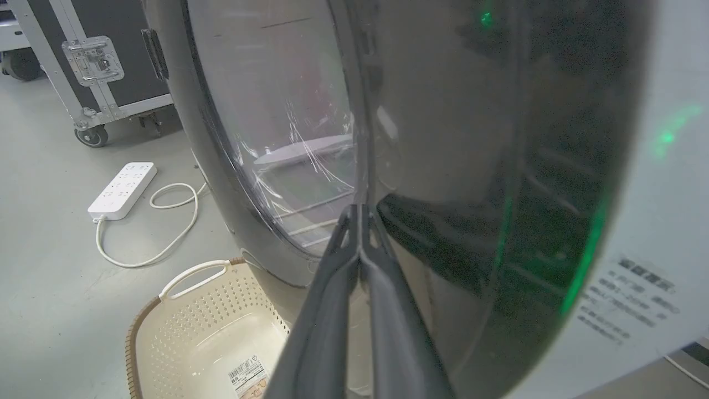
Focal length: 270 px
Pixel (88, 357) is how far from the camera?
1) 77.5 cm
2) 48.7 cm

2) 48.7 cm

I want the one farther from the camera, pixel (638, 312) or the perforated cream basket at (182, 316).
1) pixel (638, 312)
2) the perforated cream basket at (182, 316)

2) the perforated cream basket at (182, 316)

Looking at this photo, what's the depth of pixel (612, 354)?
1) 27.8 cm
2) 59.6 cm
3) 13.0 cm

3) 13.0 cm

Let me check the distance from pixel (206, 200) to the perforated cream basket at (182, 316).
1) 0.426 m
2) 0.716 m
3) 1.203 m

1) 0.426 m

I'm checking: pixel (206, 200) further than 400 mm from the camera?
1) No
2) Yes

2) Yes

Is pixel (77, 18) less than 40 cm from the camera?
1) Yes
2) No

2) No

